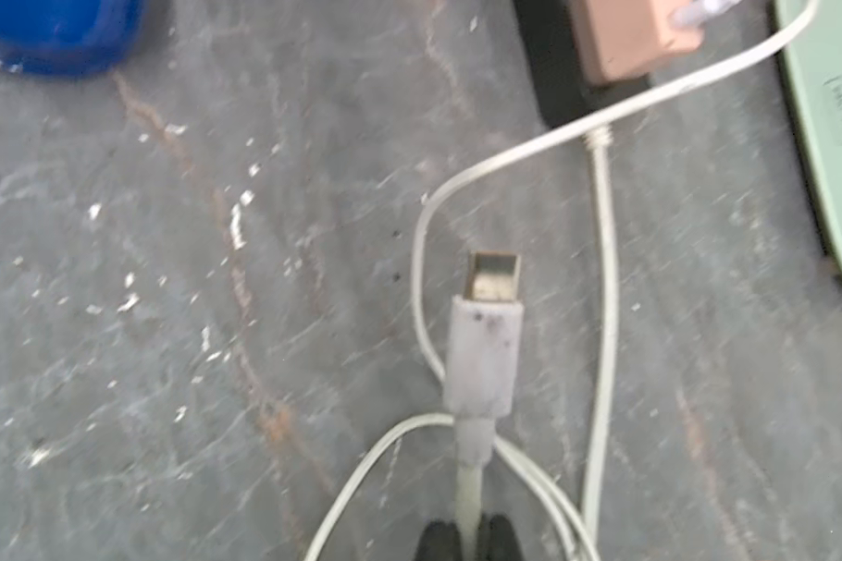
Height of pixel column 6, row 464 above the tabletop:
0 mm
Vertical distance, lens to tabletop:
212 mm
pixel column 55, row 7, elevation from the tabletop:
30 mm
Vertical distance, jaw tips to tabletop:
124 mm
